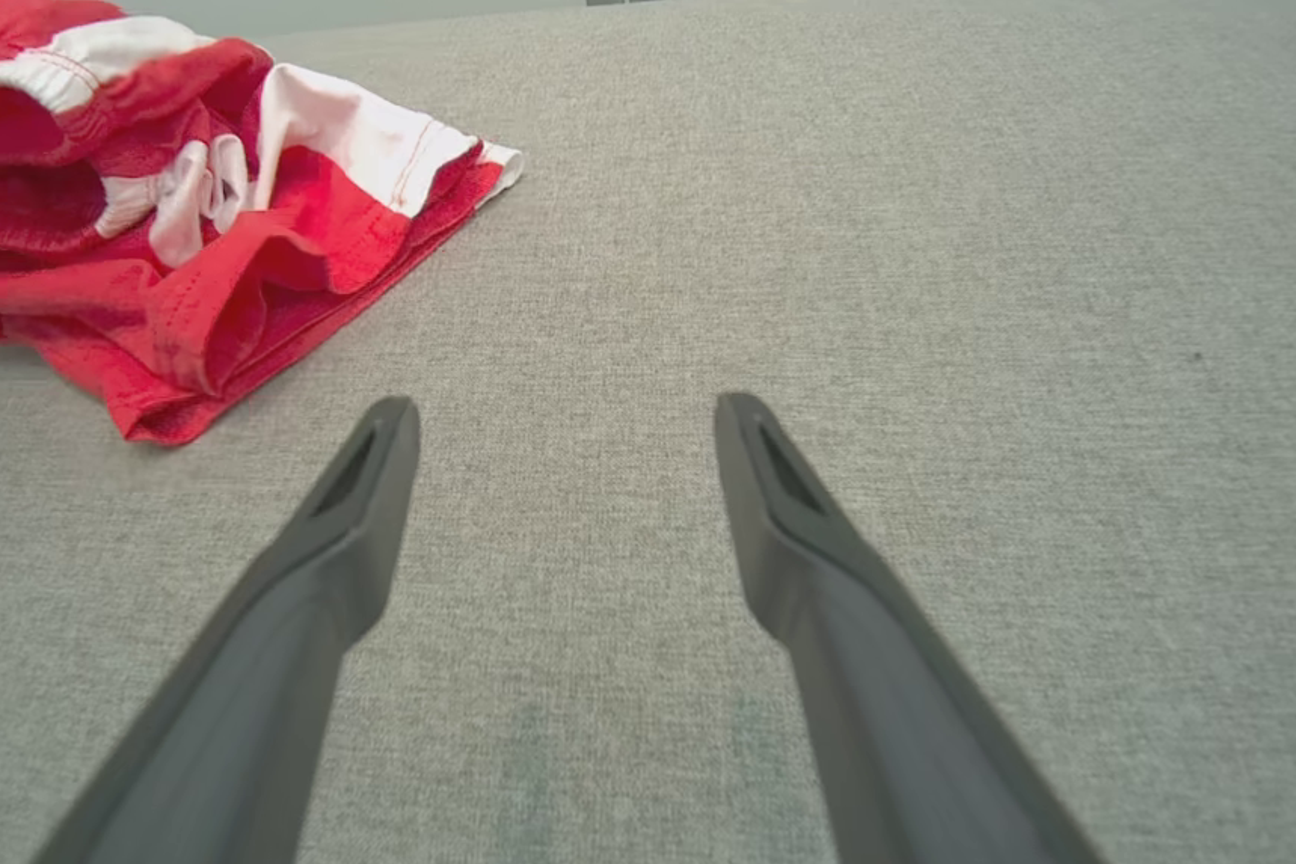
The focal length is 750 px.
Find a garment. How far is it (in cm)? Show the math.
Pixel: (125, 195)
Edges: (28, 345), (165, 20)
Apparent span = sqrt((165 - 28)**2 + (345 - 20)**2) = 353 px
Real span ~ 11.7 cm
Distance from the camera = focal length * real span / apparent span = 750 * 11.7 / 353 = 24.9 cm
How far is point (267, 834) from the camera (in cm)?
6.0
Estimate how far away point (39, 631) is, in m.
0.195
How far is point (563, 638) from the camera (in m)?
0.175
